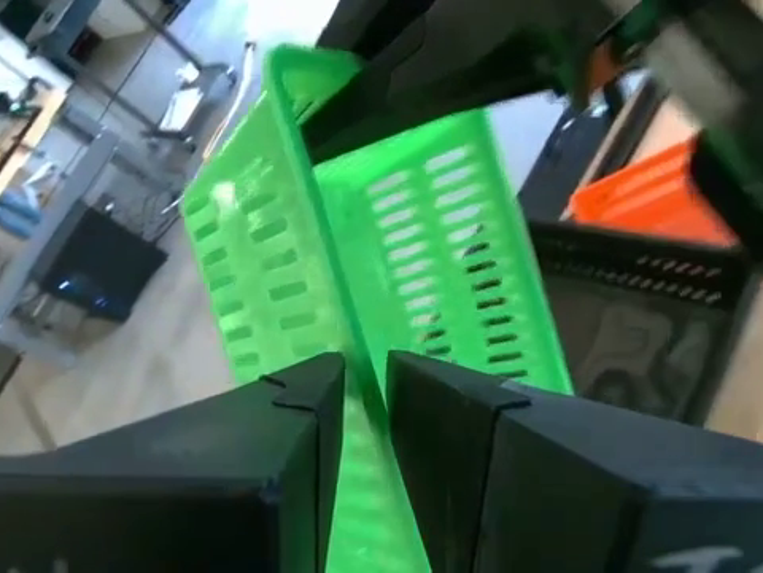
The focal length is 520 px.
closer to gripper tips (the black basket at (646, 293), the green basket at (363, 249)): The green basket.
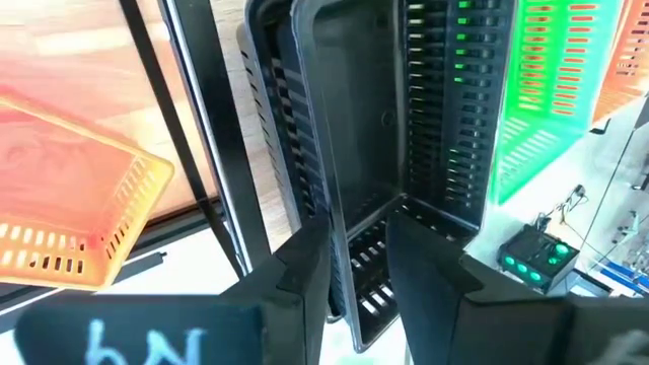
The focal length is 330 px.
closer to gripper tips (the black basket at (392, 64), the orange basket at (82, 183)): The black basket.
